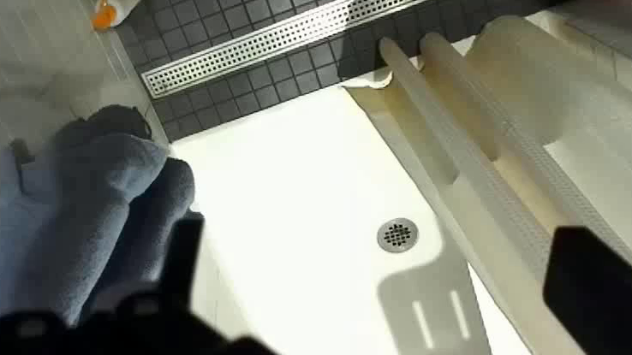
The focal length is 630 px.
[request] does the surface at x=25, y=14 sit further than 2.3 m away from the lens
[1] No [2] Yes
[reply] 1
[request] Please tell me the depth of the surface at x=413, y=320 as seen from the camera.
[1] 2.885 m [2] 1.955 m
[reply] 2
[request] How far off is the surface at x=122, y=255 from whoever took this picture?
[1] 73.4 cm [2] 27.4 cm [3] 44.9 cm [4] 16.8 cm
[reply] 1
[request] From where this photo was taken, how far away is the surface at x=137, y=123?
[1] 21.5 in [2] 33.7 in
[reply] 2
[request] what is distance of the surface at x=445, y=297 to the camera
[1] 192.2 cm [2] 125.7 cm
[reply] 1
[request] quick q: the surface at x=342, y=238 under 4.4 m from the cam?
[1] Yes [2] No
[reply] 1
